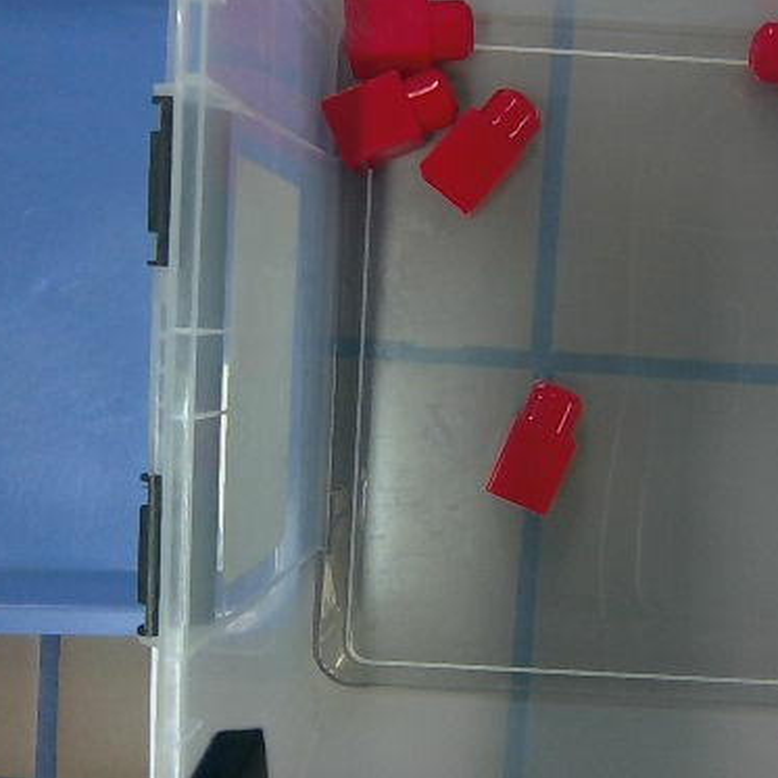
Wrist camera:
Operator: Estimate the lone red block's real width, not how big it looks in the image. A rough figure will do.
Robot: 3 centimetres
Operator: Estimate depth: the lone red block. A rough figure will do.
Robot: 45 centimetres
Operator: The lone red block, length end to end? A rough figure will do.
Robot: 6 centimetres
